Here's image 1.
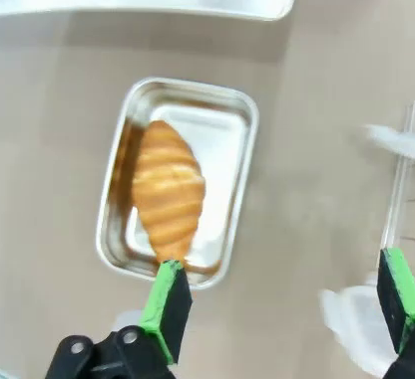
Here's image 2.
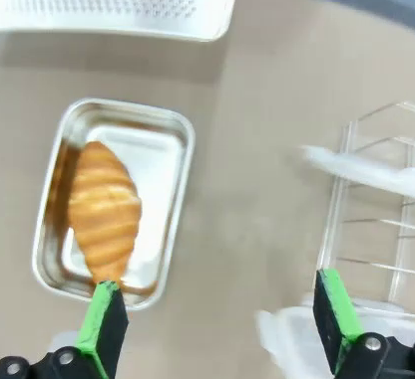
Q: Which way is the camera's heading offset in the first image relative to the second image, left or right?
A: Left.
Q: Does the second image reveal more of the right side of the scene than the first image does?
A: Yes.
